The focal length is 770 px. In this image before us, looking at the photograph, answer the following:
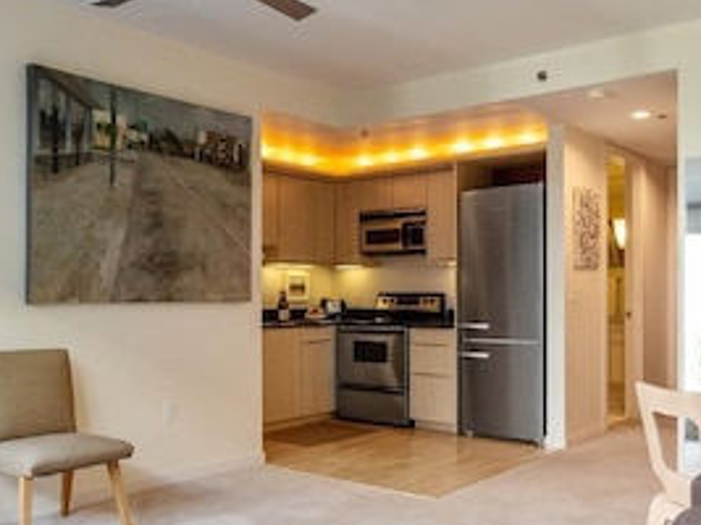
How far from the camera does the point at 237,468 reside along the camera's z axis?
4.82 meters

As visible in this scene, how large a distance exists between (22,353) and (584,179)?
4167 millimetres

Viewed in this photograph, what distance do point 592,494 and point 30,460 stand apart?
290 centimetres

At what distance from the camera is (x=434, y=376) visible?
6.40m

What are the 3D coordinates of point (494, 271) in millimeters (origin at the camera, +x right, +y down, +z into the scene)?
(1137, 90, 6091)

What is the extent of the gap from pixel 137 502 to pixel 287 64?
114 inches

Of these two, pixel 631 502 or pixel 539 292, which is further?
pixel 539 292

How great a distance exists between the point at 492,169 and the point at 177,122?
2988mm

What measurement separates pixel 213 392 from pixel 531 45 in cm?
287

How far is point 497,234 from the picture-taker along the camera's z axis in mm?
6087

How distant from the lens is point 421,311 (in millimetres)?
7016

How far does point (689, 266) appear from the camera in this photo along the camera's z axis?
4279mm

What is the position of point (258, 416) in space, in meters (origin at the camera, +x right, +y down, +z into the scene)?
(-0.61, 1.03, 5.07)

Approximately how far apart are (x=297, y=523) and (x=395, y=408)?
3.02m

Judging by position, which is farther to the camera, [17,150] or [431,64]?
[431,64]

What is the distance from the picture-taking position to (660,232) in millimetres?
7502

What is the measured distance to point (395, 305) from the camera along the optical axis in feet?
23.7

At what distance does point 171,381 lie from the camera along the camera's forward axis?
14.9ft

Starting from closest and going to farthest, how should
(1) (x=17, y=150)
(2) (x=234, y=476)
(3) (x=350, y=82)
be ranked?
(1) (x=17, y=150) → (2) (x=234, y=476) → (3) (x=350, y=82)

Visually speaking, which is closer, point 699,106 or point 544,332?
point 699,106

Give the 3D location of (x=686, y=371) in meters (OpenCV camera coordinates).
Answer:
(1.88, 0.62, 4.26)

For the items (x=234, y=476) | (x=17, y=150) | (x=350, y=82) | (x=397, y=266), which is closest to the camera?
(x=17, y=150)

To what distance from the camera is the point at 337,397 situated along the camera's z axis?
276 inches
